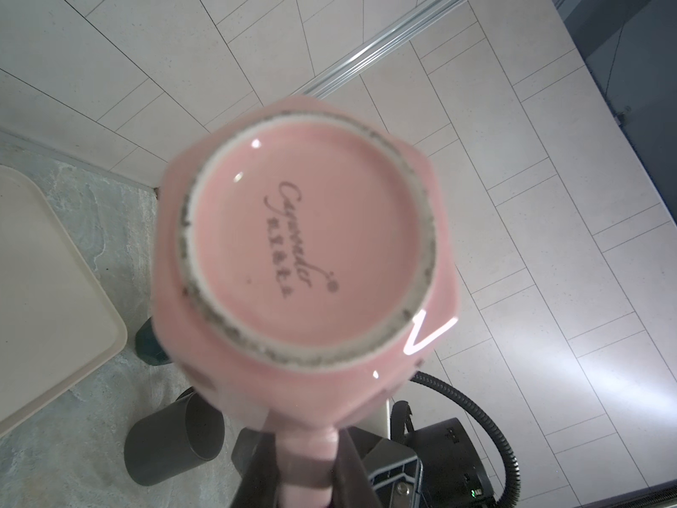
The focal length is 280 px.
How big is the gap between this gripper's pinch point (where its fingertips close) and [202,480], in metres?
0.457

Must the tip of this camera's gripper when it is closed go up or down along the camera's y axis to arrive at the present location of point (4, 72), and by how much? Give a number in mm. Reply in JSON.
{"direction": "up", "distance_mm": 273}

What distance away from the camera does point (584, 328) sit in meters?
0.688

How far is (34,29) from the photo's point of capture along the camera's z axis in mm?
305

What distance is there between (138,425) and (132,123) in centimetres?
47.3

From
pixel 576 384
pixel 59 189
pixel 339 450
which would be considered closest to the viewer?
pixel 339 450

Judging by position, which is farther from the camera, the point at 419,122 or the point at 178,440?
the point at 419,122

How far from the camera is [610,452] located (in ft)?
2.245

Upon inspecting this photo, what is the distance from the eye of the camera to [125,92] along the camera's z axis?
0.430 m

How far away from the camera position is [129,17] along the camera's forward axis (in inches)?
14.02

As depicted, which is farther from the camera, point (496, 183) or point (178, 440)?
point (496, 183)

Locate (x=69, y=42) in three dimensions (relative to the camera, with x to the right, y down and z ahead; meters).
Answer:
(-0.350, -0.259, 0.336)

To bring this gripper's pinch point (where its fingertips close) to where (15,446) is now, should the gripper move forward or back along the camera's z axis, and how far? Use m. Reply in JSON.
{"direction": "forward", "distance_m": 0.128}

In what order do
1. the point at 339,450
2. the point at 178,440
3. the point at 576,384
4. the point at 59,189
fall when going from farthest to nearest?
the point at 576,384 → the point at 59,189 → the point at 178,440 → the point at 339,450

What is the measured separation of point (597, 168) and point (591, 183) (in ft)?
0.100

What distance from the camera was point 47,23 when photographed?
1.012 ft

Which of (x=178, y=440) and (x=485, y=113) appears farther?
(x=485, y=113)

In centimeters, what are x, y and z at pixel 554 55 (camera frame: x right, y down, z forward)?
(45.9, -39.9, 70.1)

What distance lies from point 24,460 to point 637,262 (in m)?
1.046

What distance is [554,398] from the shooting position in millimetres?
686

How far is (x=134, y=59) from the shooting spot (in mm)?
401

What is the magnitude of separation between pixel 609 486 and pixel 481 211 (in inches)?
24.57

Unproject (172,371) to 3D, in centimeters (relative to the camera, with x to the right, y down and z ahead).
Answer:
(-28.2, 18.7, 44.0)

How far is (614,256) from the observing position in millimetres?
691

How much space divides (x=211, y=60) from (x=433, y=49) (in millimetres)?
501

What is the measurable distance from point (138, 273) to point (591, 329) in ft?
3.076

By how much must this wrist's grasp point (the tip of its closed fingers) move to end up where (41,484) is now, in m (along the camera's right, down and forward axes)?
(-0.272, 0.152, 0.134)
